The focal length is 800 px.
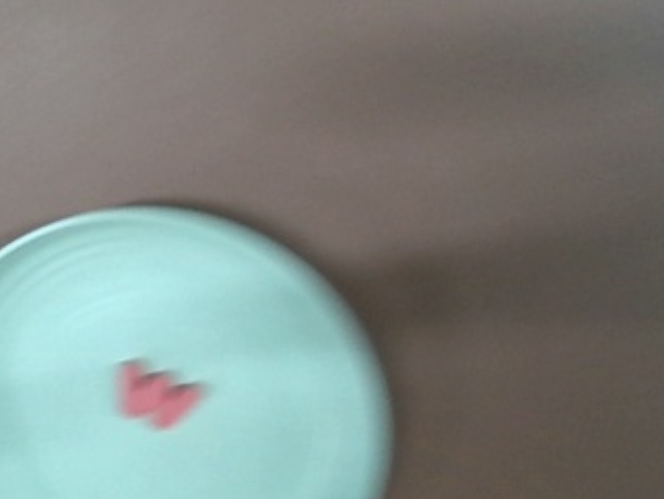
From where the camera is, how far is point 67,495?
1.157 ft

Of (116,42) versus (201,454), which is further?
(201,454)

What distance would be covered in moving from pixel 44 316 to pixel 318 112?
0.475ft

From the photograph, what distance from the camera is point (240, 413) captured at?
1.143 ft

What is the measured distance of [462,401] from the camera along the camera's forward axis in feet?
1.184

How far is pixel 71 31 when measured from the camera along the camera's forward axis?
315 mm

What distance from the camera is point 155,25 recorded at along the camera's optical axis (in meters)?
0.317

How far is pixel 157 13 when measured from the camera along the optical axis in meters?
0.316

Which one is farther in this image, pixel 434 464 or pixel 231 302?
pixel 434 464

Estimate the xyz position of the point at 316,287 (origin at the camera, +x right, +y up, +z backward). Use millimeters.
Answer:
(-7, -17, -344)

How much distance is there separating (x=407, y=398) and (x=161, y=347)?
4.36 inches

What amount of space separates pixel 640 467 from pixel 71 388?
0.842ft

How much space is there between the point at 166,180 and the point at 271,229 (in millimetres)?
49

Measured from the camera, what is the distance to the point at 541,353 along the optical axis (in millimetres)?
359

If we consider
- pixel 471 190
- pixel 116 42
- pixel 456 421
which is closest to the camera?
pixel 116 42

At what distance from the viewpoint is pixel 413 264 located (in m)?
0.346

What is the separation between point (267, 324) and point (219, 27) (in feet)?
0.402

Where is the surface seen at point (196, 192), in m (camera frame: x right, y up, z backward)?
(-0.057, 0.024, -0.333)

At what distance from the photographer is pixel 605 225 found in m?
0.348

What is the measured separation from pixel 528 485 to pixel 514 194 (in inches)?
5.26

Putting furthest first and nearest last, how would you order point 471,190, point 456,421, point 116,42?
point 456,421, point 471,190, point 116,42

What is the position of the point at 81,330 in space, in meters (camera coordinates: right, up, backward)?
(-0.109, -0.035, -0.336)
